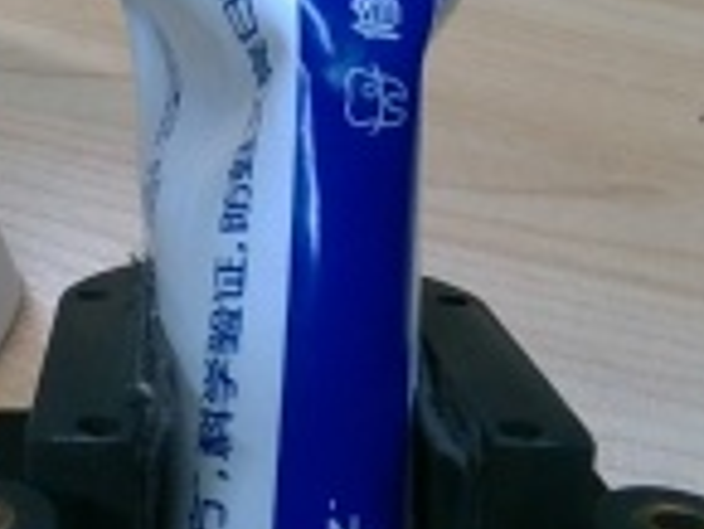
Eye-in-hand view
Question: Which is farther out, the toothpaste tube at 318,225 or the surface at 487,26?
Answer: The surface at 487,26

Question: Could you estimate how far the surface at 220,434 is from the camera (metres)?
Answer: 0.079 m

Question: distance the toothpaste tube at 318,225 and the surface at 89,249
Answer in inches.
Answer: 6.5 in

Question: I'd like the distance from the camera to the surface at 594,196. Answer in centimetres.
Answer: 24.5 cm

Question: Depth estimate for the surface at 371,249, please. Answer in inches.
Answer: 3.1 in

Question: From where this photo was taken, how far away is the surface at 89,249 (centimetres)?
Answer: 23.5 cm

